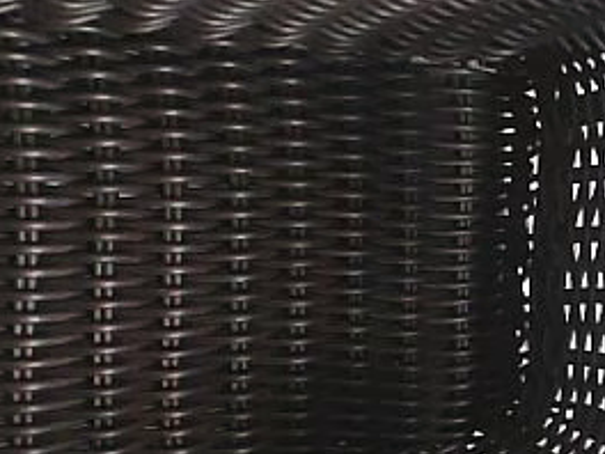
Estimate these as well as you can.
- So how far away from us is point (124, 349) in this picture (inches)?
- 11.6in from the camera.
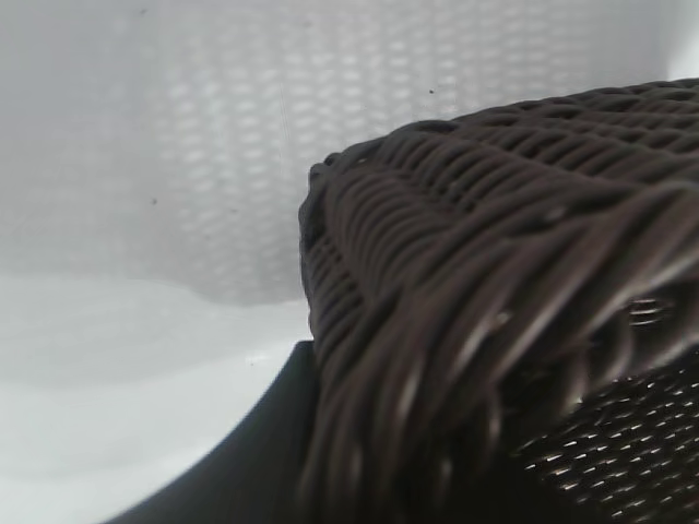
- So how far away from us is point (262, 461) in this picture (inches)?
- 2.9in from the camera.
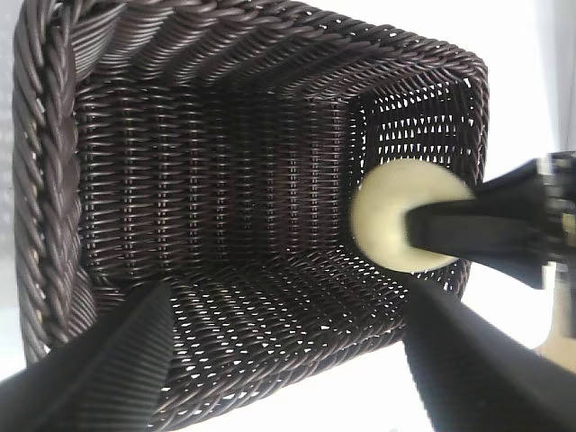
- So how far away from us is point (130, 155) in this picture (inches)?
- 10.3in from the camera.
